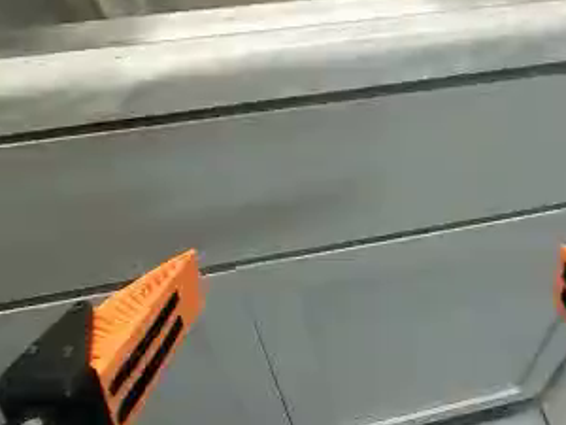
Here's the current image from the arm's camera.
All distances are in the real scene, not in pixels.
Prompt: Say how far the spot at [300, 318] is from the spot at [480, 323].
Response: approx. 265 millimetres

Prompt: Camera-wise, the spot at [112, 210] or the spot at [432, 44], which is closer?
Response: the spot at [432, 44]

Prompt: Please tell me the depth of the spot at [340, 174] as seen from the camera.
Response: approx. 360 millimetres

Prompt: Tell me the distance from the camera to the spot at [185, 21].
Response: approx. 303 millimetres

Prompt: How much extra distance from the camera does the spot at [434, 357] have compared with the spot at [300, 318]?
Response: approx. 136 millimetres

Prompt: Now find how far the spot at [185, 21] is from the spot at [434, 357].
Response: approx. 586 millimetres

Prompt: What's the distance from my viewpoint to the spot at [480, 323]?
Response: approx. 613 millimetres

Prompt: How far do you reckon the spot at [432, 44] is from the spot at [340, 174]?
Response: approx. 129 millimetres

